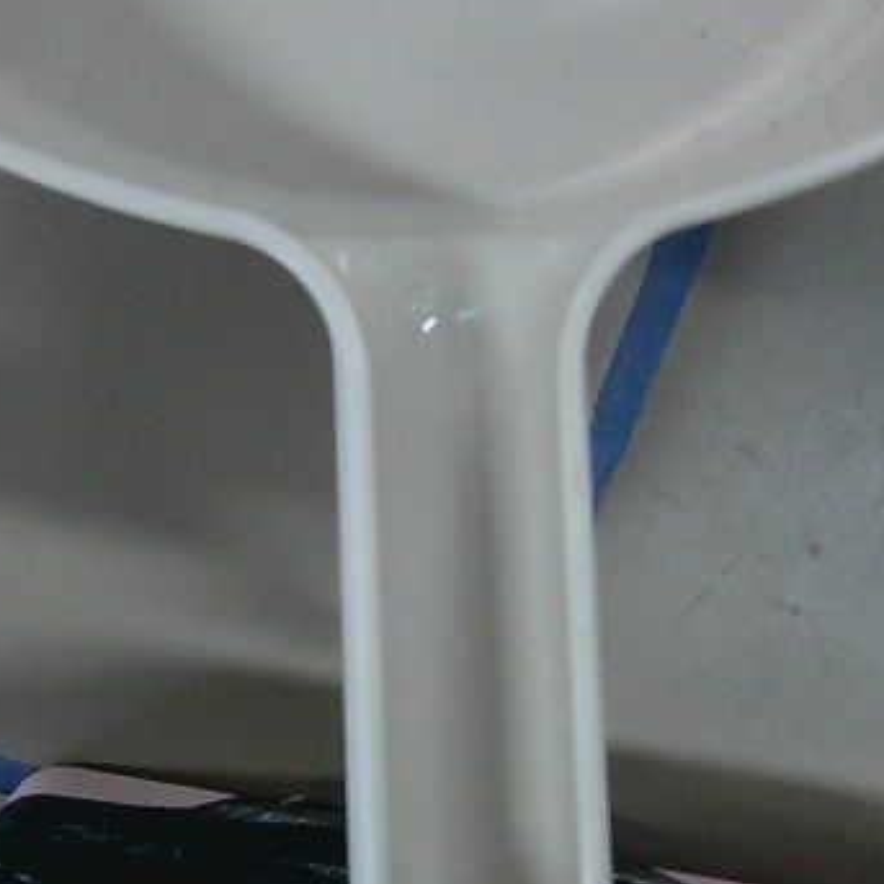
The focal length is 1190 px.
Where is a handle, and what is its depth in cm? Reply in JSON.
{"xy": [478, 748], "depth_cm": 14.4}
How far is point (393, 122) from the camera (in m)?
0.168
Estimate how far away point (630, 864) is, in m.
0.279
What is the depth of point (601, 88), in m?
0.169
